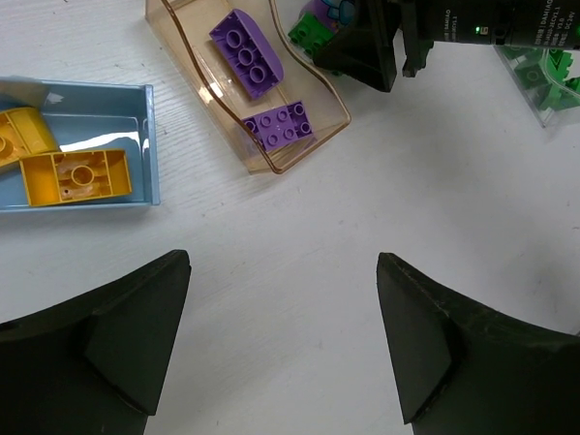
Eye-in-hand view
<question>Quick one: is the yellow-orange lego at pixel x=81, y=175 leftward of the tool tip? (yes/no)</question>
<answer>yes</answer>
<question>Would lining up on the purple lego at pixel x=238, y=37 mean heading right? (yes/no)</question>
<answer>no</answer>
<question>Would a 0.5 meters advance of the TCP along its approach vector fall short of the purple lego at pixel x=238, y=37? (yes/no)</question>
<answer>no</answer>
